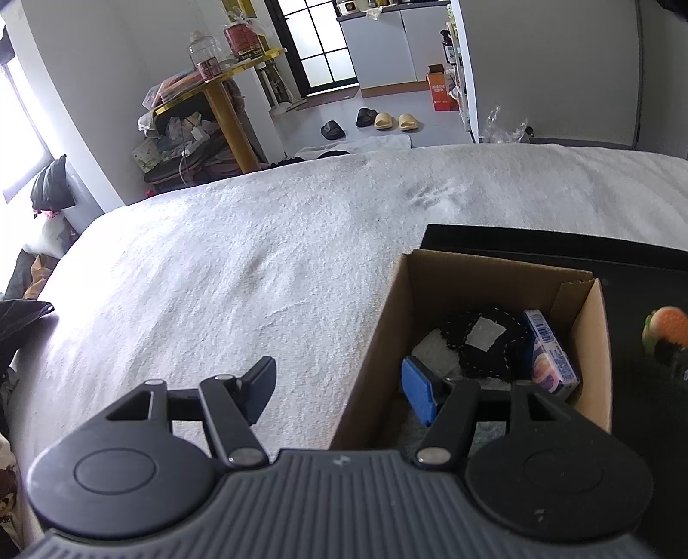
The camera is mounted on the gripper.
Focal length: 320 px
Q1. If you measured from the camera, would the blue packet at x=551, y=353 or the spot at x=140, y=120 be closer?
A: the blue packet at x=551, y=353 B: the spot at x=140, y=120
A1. A: the blue packet at x=551, y=353

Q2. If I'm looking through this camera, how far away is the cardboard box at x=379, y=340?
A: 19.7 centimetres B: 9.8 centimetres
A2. A: 19.7 centimetres

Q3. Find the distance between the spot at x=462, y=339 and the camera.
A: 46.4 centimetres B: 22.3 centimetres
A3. B: 22.3 centimetres

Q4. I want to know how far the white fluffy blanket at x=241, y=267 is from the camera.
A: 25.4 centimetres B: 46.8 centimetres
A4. B: 46.8 centimetres

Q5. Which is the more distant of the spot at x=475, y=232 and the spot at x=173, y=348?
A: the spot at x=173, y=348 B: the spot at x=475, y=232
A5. A: the spot at x=173, y=348

